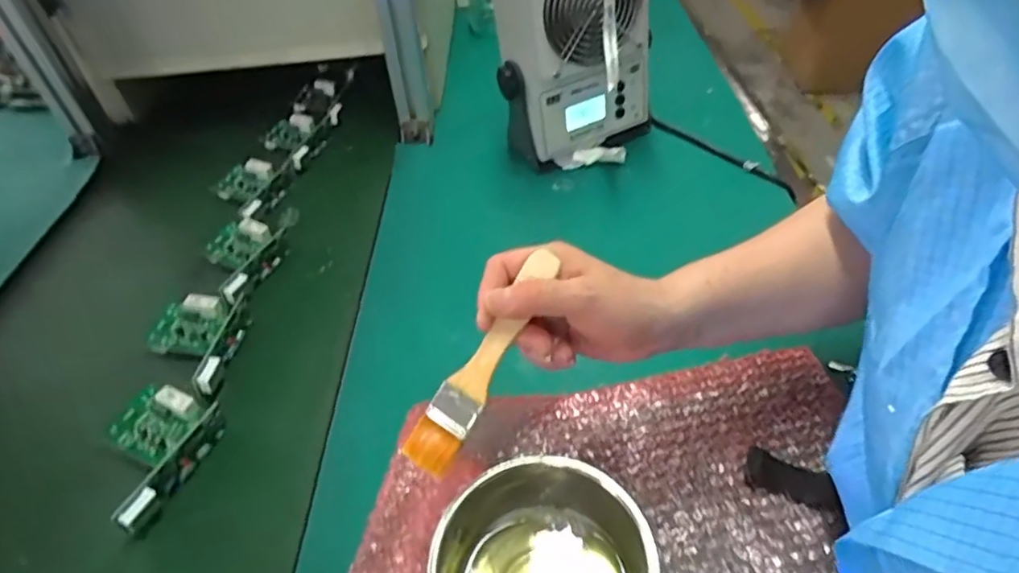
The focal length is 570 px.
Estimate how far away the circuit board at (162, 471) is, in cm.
45.3
